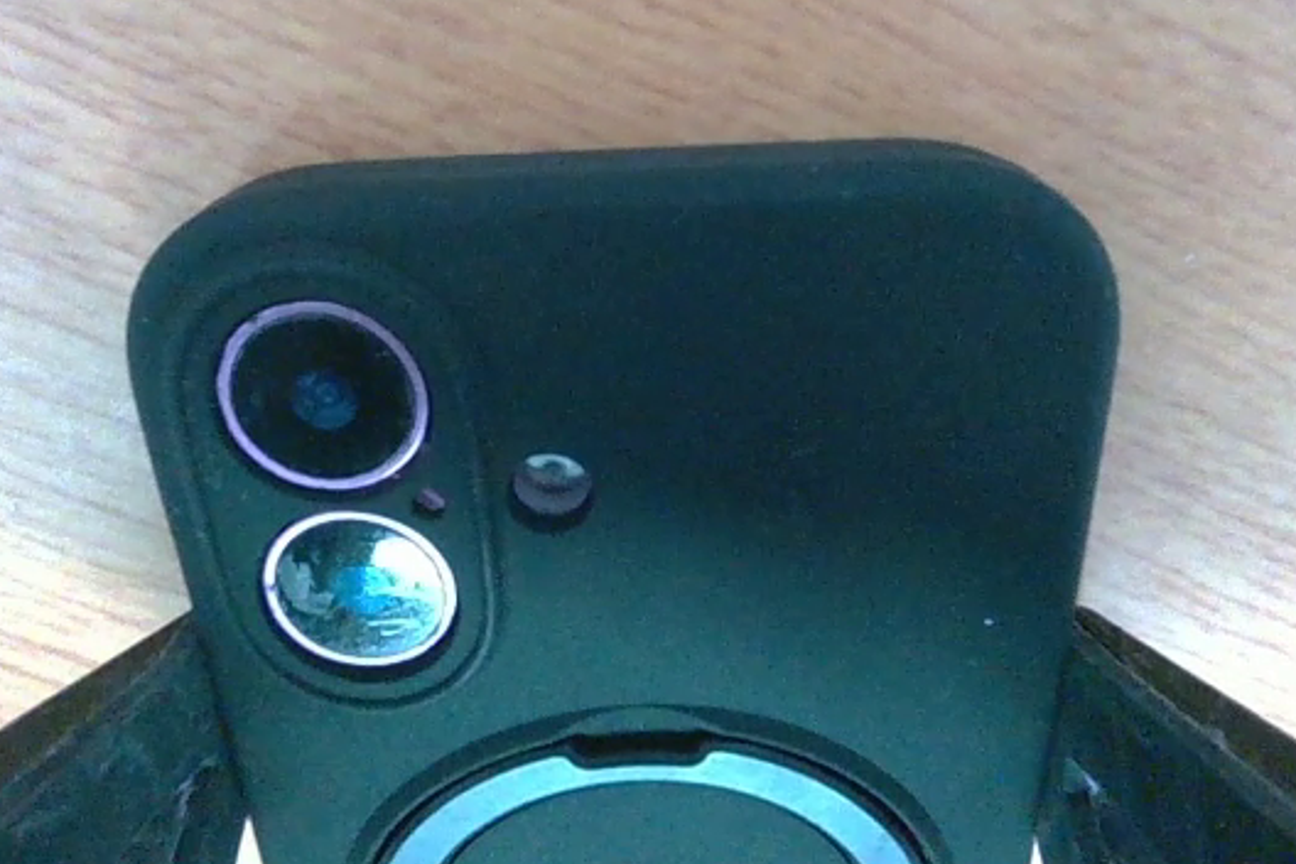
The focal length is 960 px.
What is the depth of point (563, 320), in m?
0.07
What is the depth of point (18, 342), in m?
0.09
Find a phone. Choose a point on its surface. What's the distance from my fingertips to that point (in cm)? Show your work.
Where the fingertips would meet: at (636, 666), depth ≈ 9.5 cm
Phone: at (627, 497), depth ≈ 7.6 cm
Ahead = object depth - fingertip depth = 7.6 - 9.5 = -1.9 cm
Right of the fingertips ≈ -0.1 cm
Down from the fingertips ≈ -2.0 cm
Straight-line distance = √(ahead² + right² + down²) = √((-1.9)² + (-0.1)² + (-2.0)²) = 2.8 cm
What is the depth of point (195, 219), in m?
0.07
